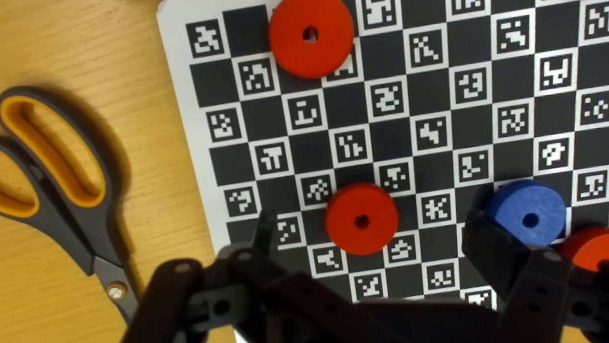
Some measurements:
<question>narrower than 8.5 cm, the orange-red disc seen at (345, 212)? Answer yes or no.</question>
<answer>Yes.</answer>
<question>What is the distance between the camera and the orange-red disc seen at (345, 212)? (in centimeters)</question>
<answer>17.1 cm.</answer>
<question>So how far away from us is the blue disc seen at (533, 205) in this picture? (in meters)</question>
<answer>0.172 m.</answer>
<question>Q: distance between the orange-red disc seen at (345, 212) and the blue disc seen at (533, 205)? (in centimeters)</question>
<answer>9.3 cm.</answer>
